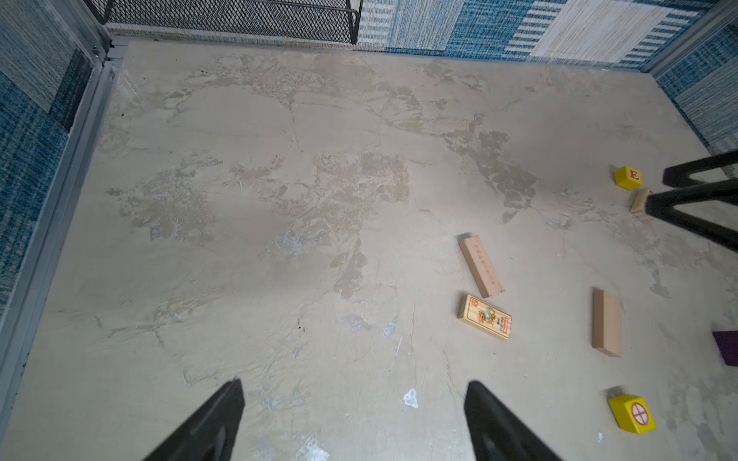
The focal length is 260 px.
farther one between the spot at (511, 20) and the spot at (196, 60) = The spot at (511, 20)
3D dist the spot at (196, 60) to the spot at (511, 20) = 23.5 inches
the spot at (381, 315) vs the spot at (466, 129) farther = The spot at (466, 129)
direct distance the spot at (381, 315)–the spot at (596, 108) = 24.2 inches
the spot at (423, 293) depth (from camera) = 13.0 inches
